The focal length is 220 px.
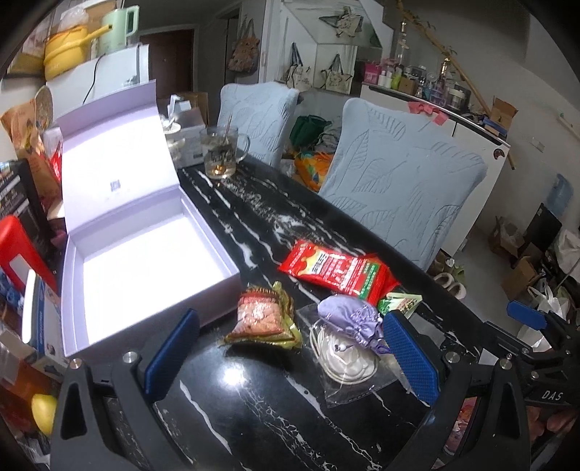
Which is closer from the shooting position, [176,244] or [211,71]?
[176,244]

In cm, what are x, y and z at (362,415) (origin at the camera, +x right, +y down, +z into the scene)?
(7.3, 17.0, 16.4)

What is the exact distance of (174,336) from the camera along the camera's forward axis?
0.078 meters

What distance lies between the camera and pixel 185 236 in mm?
322

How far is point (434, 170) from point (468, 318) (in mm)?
382

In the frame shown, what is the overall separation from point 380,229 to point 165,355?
0.589m

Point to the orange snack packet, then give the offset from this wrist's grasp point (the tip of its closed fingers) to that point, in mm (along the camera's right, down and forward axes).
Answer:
(263, 317), offset (-23, 31, 62)

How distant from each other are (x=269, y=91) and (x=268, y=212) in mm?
581

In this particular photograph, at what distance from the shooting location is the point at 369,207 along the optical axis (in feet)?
1.915

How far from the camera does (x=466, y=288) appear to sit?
3.975 feet

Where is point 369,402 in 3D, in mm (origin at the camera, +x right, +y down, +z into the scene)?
(83, 161, 175)

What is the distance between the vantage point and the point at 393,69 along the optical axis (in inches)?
45.33

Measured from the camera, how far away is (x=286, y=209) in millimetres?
401

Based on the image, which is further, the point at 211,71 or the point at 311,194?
the point at 211,71

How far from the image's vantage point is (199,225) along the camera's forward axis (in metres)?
0.294

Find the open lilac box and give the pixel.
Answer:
[145, 261]

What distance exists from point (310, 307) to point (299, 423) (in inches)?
5.41

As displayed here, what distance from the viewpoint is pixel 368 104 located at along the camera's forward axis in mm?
532

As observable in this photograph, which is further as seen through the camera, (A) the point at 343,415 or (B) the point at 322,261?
(B) the point at 322,261
